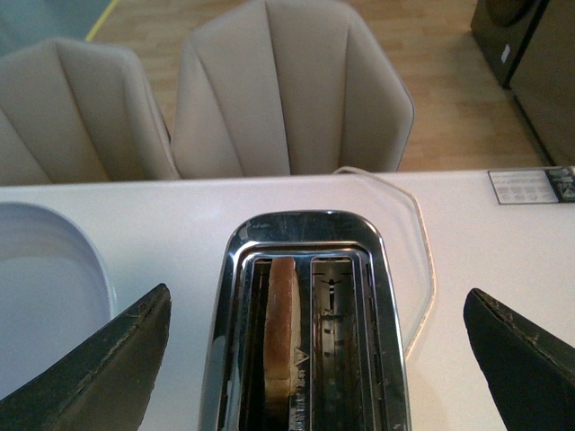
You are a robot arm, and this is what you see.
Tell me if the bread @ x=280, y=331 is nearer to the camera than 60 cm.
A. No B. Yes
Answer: B
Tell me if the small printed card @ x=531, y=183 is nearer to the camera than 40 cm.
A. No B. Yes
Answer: A
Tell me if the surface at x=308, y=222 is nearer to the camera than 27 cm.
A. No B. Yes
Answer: A
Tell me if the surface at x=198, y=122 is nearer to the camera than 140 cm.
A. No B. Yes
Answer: B
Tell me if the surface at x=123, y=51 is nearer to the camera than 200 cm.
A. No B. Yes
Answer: B
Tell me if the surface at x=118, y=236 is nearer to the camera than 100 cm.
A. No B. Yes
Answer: B
